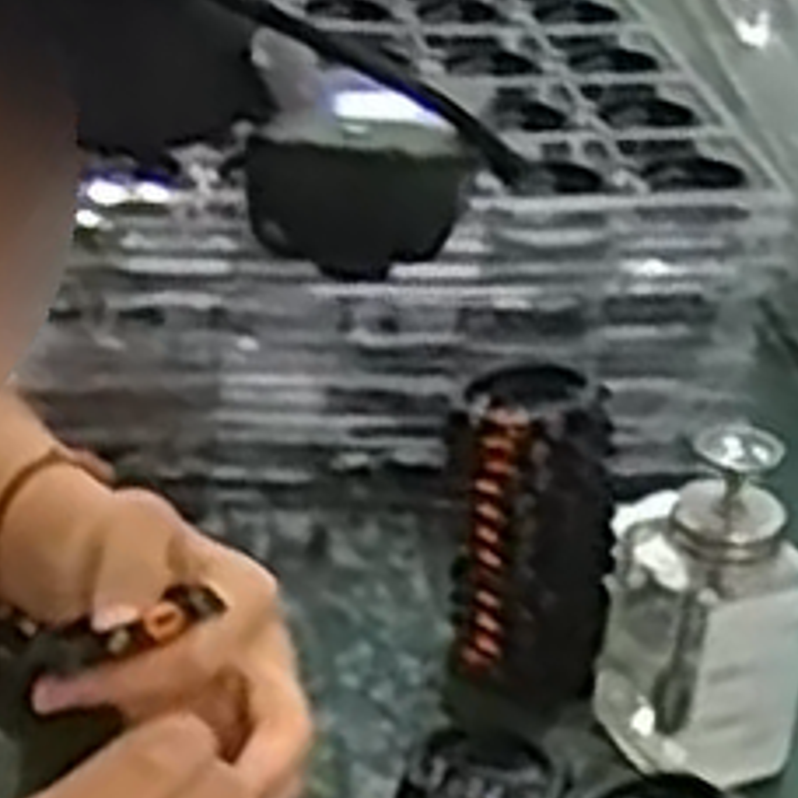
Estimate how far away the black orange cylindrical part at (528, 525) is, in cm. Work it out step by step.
Endpoints: (532, 363), (527, 730)
Actual size: about 12.9 cm
Apparent size = sqrt((532 - 527)^2 + (730 - 363)^2) = 367 px
Focal length: about 2180 px
Depth = focal length * actual size / apparent size = 2180 * 12.9 / 367 = 76.6 cm
